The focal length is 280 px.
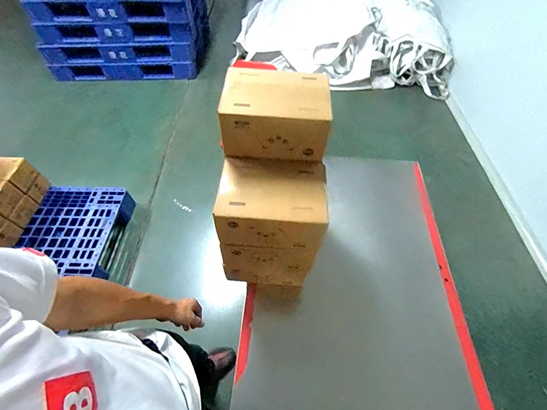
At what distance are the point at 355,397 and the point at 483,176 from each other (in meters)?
1.942

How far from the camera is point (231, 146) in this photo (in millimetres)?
582

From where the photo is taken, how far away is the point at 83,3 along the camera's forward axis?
6.640 feet

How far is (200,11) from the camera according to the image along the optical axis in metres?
2.278

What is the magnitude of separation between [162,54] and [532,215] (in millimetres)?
3043

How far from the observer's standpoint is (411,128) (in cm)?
241.4

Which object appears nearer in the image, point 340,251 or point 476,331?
point 340,251

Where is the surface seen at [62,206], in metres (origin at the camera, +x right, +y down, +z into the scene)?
(-1.173, 0.009, 1.544)

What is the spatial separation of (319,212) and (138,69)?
2.586 metres

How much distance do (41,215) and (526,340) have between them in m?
2.568

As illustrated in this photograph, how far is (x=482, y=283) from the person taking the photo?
1.583 meters

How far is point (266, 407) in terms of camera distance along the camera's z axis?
2.680 ft

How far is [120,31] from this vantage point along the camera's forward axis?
2.189m

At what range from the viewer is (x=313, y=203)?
542 millimetres

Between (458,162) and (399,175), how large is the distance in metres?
1.555

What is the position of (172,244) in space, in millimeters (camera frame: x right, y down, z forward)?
(-613, 239, 1678)

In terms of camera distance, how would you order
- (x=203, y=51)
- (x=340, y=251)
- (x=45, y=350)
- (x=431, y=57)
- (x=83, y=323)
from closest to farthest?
(x=45, y=350)
(x=83, y=323)
(x=340, y=251)
(x=431, y=57)
(x=203, y=51)

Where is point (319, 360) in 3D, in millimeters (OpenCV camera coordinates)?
(141, 482, 857)

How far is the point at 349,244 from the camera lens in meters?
0.957

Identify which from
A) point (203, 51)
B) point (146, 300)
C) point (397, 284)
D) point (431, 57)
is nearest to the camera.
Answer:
point (146, 300)

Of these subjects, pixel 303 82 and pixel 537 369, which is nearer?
pixel 303 82

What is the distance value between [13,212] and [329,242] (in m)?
1.568

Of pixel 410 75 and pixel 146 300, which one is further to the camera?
pixel 410 75
